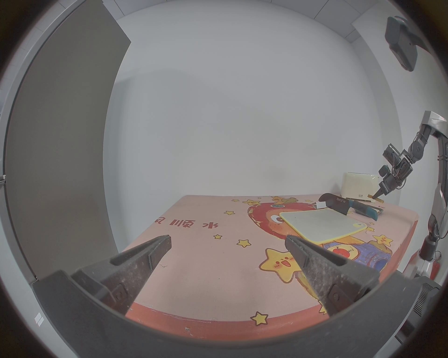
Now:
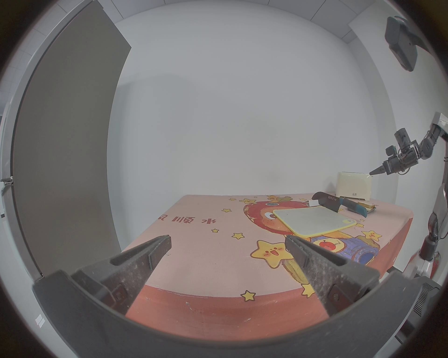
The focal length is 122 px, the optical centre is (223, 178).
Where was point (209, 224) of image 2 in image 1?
[211, 229]
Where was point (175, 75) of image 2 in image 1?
[176, 70]
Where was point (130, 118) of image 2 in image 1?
[128, 115]
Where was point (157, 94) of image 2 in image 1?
[157, 89]
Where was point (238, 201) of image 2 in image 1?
[242, 202]
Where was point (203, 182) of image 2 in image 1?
[204, 181]
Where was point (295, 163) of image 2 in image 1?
[300, 162]
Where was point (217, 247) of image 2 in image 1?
[221, 258]
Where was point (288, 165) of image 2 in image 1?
[293, 165]
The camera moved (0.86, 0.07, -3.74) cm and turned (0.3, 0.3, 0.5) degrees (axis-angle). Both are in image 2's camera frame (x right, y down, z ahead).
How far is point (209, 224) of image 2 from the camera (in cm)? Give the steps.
Same point in image 1: (211, 229)
Lens distortion: small
Without the rotation = (211, 229) rotated by (-0.3, -0.3, -0.5) degrees = (211, 230)
Parallax in y = 230 - 224 = 6 px, too small to triangulate
Depth ≈ 34.2 cm
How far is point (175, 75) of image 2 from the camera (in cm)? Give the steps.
Same point in image 1: (176, 70)
Lens distortion: too large to triangulate
Depth ≈ 61.7 cm
